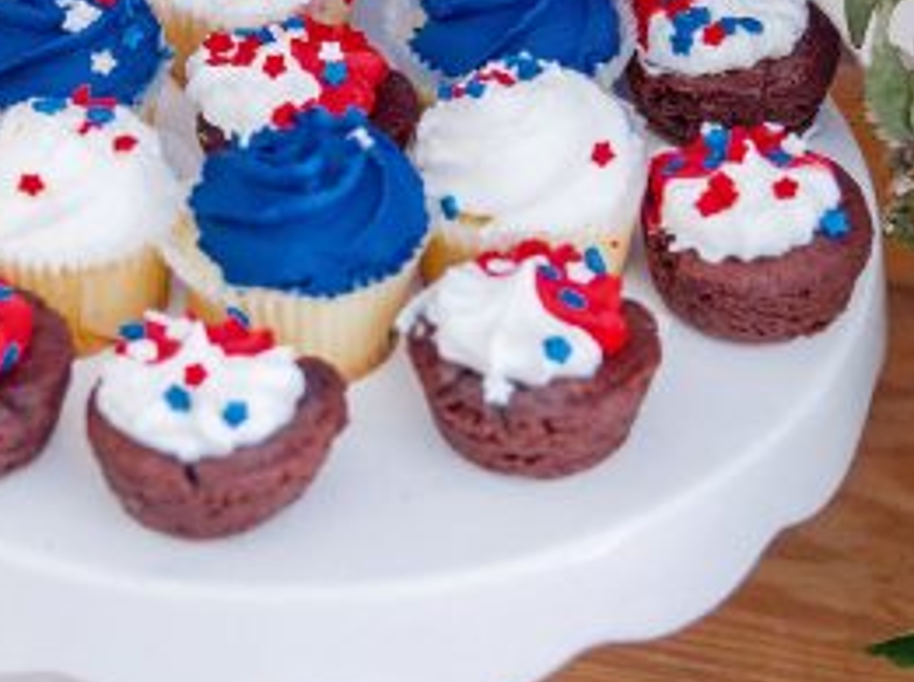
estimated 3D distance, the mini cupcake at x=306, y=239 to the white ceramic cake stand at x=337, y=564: 0.08 m.
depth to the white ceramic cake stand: 0.77 m.
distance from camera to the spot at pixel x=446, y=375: 0.80 m.
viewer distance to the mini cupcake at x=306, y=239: 0.82 m.
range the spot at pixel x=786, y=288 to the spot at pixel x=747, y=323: 0.01 m.
